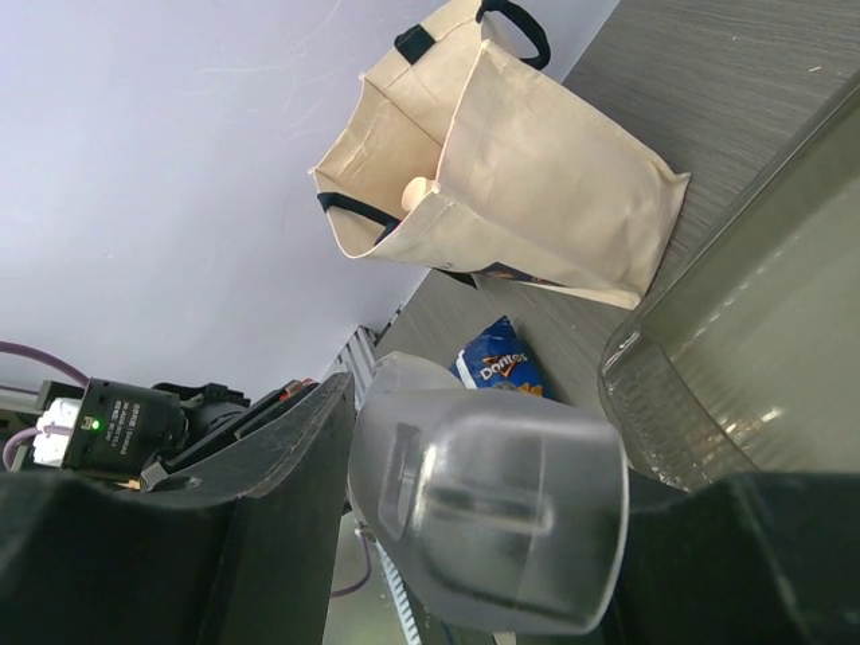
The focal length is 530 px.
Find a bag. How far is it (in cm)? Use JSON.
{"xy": [466, 167], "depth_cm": 41.9}
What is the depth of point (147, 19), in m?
0.59
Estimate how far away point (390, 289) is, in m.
0.94
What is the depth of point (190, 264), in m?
0.78
